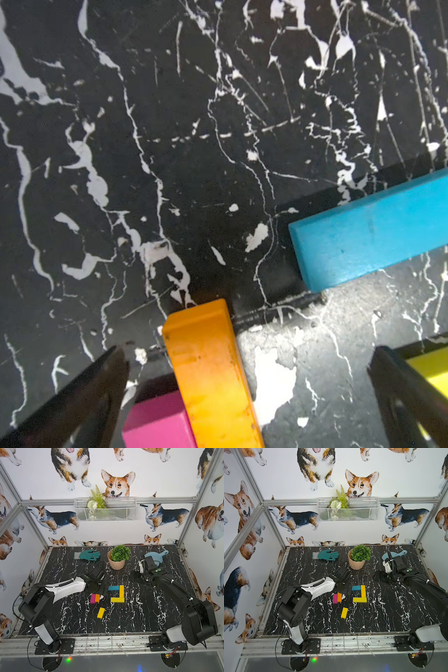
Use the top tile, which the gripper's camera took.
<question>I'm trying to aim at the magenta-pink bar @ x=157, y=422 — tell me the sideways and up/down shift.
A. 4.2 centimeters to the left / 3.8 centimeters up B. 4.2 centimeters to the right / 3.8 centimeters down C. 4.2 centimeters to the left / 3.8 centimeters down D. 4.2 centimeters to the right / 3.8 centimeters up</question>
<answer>C</answer>
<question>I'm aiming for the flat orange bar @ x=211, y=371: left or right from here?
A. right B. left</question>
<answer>B</answer>
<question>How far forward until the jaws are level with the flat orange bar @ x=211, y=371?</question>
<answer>0.8 centimeters.</answer>
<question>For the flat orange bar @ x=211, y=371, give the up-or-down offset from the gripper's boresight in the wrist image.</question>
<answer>1.8 centimeters down.</answer>
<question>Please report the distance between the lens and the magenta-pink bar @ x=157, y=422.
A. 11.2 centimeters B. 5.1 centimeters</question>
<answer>A</answer>
